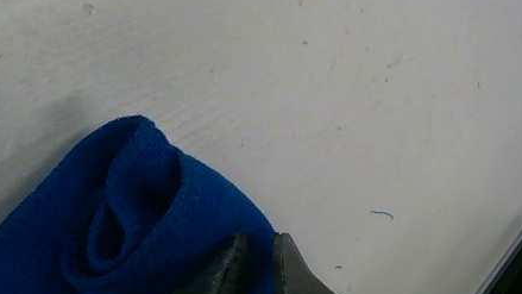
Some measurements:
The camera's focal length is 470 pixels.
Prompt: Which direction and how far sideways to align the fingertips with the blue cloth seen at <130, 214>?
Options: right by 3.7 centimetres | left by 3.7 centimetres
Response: left by 3.7 centimetres

